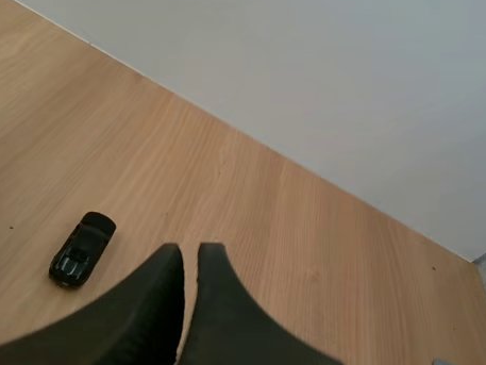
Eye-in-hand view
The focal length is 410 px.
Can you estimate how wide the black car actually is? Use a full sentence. Side to side, the width of the black car is about 2.7 cm.
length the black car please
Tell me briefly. Physically, the black car is about 6.3 cm in length.
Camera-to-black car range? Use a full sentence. The camera sees the black car at a depth of 28.6 cm.
